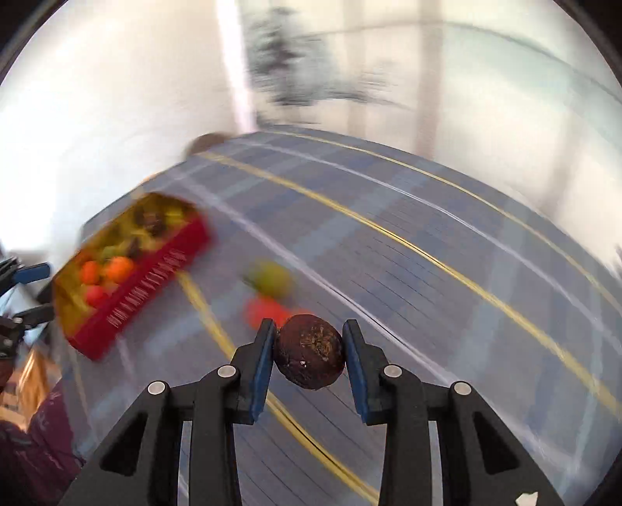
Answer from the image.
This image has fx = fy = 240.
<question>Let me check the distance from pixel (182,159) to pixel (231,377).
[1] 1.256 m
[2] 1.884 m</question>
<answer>2</answer>
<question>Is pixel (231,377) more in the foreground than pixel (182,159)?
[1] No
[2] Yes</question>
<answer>2</answer>
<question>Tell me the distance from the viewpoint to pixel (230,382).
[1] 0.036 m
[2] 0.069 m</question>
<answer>2</answer>
